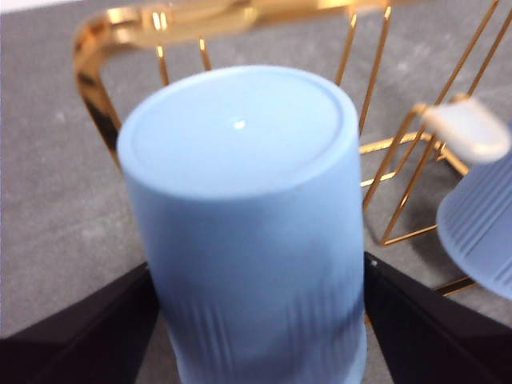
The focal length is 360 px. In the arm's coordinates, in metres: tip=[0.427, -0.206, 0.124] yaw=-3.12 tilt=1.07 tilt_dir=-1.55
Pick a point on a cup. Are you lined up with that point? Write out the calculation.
Cup: pixel (244, 216)
Spot straight below the gripper: (261, 265)
Error right in the picture ≈ -0.002 m
Error up in the picture ≈ -0.023 m, after correcting for the viewing angle (in raw pixels, the point is above the landing spot)
Picture right, in the arm's axes = (cos(yaw), sin(yaw)) = (cos(-3.12), sin(-3.12)) = (-1.000, -0.022)
Picture up, in the arm's axes = (-sin(yaw), cos(yaw)) = (0.022, -1.000)
Move = error right * picture right + error up * picture up = -0.002 * (-1.000, -0.022) + (-0.023) * (0.022, -1.000) = (0.001, 0.023) m
New position = tip + move = (0.427, -0.206) + (0.001, 0.023) = (0.428, -0.183) m
Distance to move = sqrt(0.001^2 + 0.023^2) = 0.023 m
Lined up (within 0.02 m)? 0.023 >= 0.02, so no
